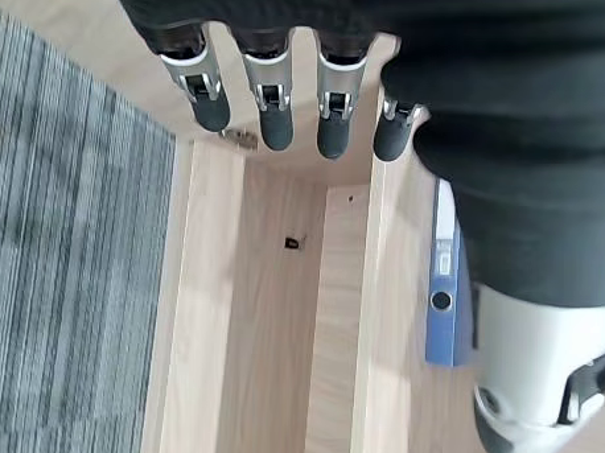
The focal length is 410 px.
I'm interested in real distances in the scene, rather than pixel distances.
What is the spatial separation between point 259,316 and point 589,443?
1.753ft

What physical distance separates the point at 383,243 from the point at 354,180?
1.325 ft

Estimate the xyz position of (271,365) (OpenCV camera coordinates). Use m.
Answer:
(-0.061, 0.271, 0.789)

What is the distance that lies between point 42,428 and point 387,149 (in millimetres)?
657

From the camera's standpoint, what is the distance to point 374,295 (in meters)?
0.408

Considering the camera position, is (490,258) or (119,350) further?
(119,350)

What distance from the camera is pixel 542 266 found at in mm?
60

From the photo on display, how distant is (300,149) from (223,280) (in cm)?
26.3

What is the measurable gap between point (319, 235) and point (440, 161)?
82.2 cm

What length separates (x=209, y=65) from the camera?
0.443 ft

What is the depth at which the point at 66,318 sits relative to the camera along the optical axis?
0.602 metres

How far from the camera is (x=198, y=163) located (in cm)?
69.3

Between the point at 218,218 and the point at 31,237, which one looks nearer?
the point at 31,237

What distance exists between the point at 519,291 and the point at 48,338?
67.2 centimetres

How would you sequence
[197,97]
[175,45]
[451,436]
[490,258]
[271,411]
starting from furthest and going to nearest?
1. [271,411]
2. [451,436]
3. [197,97]
4. [175,45]
5. [490,258]

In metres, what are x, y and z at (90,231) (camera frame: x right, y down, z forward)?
(-0.321, 0.009, 0.629)

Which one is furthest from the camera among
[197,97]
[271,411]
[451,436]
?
[271,411]

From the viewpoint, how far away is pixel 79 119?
62.3 cm

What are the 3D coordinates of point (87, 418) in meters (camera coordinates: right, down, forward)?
(-0.328, 0.294, 0.619)

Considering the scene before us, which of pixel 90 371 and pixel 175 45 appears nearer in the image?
pixel 175 45

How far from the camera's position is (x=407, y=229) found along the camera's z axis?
452 millimetres

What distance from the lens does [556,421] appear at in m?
0.073

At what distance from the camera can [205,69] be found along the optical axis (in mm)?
135
